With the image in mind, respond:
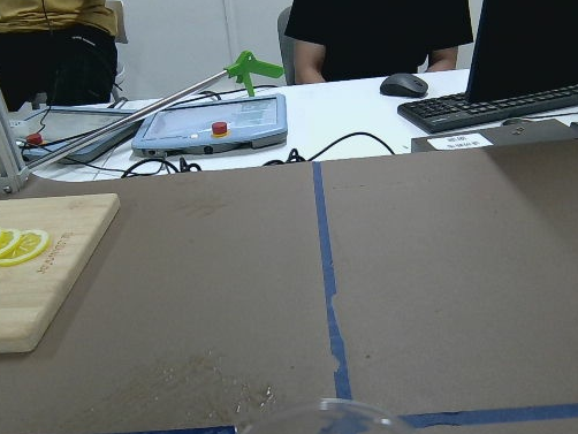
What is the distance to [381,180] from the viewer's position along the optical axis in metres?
0.616

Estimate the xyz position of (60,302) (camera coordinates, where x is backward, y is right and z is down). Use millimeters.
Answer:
(-459, -198, 74)

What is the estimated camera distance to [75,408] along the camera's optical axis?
1.190 feet

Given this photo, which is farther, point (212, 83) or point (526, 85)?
point (212, 83)

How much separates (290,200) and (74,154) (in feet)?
1.898

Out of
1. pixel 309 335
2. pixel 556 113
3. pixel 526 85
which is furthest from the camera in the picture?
pixel 556 113

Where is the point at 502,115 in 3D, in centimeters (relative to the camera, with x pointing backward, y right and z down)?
(-100.8, 40.1, -19.0)

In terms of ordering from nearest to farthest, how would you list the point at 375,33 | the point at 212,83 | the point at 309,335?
1. the point at 309,335
2. the point at 212,83
3. the point at 375,33

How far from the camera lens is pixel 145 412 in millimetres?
354

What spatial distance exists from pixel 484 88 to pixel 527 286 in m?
0.352

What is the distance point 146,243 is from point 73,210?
0.107m

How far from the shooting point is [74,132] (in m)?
1.074

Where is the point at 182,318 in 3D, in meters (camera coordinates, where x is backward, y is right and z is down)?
(-0.436, -0.088, 0.083)

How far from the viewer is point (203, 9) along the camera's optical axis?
2.384m

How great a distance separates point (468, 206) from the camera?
1.806 ft

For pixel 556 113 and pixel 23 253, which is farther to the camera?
pixel 556 113

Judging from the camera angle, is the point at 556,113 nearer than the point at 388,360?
No

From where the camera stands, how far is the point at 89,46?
1.545 m

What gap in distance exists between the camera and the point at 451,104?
106.2cm

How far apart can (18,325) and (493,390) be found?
35.5 centimetres

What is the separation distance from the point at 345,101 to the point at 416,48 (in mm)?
466

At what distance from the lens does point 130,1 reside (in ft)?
7.751

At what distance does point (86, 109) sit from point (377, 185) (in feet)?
2.708
